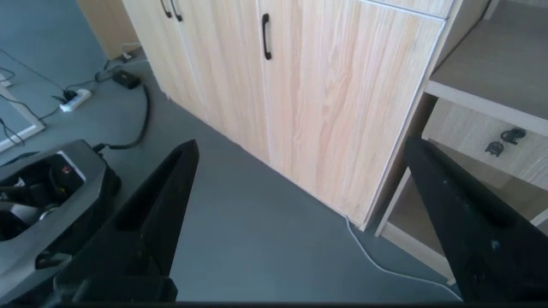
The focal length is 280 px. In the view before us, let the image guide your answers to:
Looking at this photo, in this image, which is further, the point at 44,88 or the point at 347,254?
the point at 44,88

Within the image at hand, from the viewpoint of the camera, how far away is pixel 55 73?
1.766m

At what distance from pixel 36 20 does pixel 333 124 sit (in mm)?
2717

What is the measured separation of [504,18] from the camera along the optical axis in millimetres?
650

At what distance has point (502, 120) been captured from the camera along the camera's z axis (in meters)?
0.494

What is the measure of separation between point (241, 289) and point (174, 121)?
35.81 inches

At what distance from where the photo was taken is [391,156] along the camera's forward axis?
2.307 feet

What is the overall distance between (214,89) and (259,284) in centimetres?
72.7

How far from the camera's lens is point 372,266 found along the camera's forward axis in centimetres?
97.7

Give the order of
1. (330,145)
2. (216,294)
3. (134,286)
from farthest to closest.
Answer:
(216,294) → (330,145) → (134,286)

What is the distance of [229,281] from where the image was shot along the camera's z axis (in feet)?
3.155

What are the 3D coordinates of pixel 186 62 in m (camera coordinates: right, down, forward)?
(-0.357, -0.380, 1.103)

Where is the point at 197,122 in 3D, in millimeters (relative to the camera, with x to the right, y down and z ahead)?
(-404, -185, 1425)

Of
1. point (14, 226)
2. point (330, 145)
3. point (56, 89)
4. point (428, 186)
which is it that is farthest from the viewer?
point (56, 89)

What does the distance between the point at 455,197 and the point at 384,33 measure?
520 millimetres

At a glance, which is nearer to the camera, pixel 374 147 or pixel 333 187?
pixel 374 147

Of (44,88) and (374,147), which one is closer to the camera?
(374,147)

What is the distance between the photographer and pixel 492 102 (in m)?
0.488

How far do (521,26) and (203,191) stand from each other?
110.0 centimetres

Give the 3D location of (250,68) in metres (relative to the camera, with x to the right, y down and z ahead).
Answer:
(-0.080, -0.275, 0.854)

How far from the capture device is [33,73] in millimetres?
1787

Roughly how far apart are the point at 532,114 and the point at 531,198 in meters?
0.301

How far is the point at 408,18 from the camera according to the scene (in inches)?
19.19
